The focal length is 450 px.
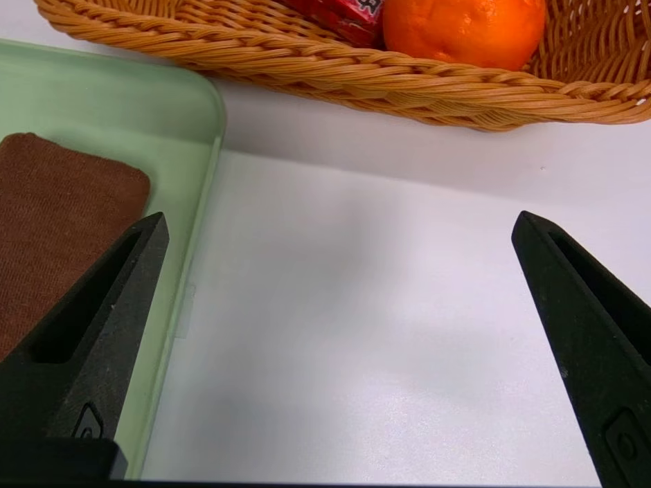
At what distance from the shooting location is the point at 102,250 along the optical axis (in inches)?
8.70

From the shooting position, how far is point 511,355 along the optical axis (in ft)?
0.838

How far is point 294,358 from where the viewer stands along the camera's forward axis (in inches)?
9.85

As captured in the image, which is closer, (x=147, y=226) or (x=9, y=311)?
(x=147, y=226)

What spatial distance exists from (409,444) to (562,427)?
8.3cm

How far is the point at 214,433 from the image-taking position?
0.787 feet

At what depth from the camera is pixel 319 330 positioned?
0.834 ft

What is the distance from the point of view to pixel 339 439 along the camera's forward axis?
24.2 centimetres

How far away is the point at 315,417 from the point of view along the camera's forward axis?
24.4cm

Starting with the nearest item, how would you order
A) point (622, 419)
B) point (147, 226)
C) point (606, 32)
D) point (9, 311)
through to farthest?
point (622, 419), point (147, 226), point (9, 311), point (606, 32)

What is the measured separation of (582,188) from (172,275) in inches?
9.86

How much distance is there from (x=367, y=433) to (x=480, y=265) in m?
0.115

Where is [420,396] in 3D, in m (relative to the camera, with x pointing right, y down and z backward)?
(0.051, 0.083, -0.249)

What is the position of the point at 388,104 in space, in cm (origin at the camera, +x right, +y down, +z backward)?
(3.6, -8.2, -26.6)

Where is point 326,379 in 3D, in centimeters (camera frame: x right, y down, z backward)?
(0.0, 7.5, -24.8)

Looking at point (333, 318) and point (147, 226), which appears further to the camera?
point (333, 318)

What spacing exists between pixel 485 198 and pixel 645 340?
0.202 m

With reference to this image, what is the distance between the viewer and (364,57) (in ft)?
0.630

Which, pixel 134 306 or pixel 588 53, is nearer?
pixel 134 306

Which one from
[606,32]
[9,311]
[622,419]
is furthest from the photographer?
[606,32]

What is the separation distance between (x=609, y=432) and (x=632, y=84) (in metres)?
0.168

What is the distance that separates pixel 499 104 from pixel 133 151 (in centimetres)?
20.7

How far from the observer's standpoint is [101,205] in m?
0.219
